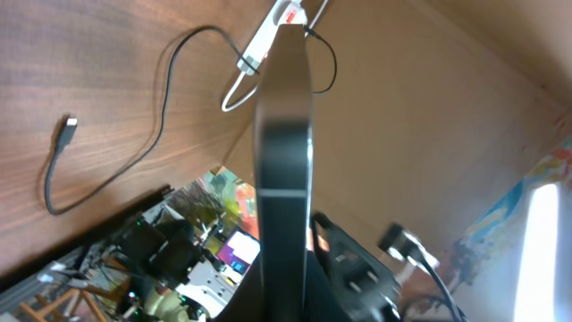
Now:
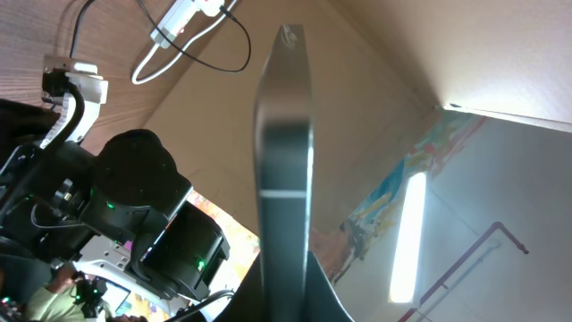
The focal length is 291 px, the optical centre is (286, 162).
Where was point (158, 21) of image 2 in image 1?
[243, 51]
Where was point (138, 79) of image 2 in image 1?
[227, 106]
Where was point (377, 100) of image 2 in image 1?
[488, 103]
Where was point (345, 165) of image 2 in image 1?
[449, 182]
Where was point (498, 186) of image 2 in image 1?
out of view
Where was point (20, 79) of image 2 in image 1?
[127, 124]
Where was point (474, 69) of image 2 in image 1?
out of view
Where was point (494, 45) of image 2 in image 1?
out of view
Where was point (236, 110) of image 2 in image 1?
[322, 127]
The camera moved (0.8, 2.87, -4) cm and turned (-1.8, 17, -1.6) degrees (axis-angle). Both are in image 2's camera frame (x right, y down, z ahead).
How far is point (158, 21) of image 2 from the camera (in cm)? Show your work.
In image 1: (243, 51)
Lens distortion: small
With the camera's turn undone = (243, 51) rotated by (1.8, -17, 1.6) degrees = (150, 27)
Disparity in x = 150 - 158 = -8 px, too small to triangulate
Depth by eye ≈ 51.0 cm
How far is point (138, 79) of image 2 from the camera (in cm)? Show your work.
In image 1: (227, 106)
Lens distortion: small
With the camera's turn undone = (227, 106) rotated by (1.8, -17, 1.6) degrees = (129, 86)
Disparity in x = 129 - 138 = -9 px, too small to triangulate
Depth by eye ≈ 61.9 cm
